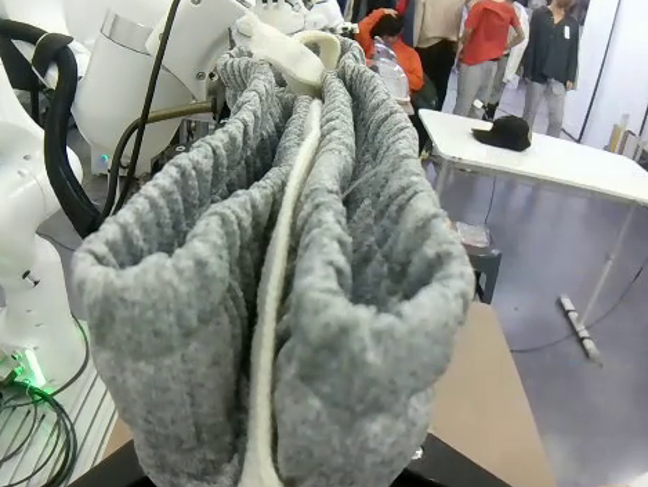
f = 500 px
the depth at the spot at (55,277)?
0.7 m

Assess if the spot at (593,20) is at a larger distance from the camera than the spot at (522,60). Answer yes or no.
Yes

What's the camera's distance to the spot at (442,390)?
0.7 m

